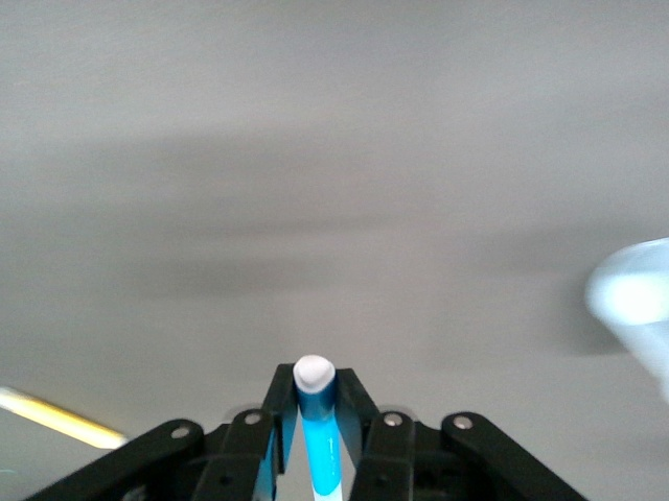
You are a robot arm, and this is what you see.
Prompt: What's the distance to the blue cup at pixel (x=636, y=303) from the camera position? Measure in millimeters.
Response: Close to 331 millimeters.

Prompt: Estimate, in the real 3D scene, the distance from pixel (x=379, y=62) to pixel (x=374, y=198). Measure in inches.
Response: Approximately 4 inches.

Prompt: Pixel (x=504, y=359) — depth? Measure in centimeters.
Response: Maybe 37 centimeters.

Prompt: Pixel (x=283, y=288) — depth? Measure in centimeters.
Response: Roughly 34 centimeters.

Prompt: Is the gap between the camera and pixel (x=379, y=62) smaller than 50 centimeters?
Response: Yes.

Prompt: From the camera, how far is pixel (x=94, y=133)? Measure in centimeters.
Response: About 29 centimeters.

